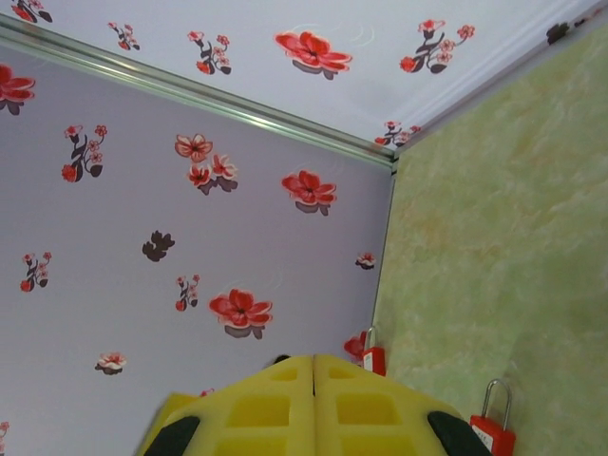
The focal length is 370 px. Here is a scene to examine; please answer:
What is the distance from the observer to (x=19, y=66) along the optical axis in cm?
63.5

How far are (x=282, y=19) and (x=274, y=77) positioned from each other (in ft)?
0.44

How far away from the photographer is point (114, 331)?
627mm

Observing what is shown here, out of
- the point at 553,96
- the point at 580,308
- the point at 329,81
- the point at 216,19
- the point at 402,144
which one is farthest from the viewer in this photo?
the point at 402,144

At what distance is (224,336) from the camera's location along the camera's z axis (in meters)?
0.68

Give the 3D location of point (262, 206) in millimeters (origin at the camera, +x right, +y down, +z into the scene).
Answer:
(-87, -44, 733)

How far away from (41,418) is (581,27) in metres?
0.91

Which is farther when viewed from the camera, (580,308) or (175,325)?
(175,325)

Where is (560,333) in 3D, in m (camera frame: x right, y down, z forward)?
(0.227, 0.094, 0.328)

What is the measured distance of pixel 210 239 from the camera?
0.69 m

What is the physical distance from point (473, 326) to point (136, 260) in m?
0.55

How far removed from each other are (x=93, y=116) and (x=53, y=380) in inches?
17.90

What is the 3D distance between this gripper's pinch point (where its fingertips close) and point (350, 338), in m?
0.68

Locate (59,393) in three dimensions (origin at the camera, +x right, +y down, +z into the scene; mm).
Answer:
(-400, 267, 592)

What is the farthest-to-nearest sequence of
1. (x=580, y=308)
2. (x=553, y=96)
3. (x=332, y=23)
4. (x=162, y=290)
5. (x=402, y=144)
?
1. (x=402, y=144)
2. (x=162, y=290)
3. (x=332, y=23)
4. (x=553, y=96)
5. (x=580, y=308)

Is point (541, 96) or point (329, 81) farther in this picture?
point (329, 81)

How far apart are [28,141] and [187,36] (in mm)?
329

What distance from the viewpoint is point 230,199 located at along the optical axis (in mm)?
716

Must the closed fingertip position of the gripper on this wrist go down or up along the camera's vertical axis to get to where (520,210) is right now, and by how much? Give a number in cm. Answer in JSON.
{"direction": "up", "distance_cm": 5.7}

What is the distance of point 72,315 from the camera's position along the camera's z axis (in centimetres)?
61.2

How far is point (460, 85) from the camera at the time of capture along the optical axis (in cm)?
55.6

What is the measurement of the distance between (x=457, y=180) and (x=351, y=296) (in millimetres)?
334

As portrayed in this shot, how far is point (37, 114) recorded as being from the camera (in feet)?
2.09

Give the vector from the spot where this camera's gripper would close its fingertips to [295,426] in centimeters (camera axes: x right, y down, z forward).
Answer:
(-0.4, -0.4, -3.2)

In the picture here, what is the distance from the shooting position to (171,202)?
0.68 m

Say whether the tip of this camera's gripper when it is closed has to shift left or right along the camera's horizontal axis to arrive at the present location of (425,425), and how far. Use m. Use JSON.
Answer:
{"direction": "right", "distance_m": 0.018}
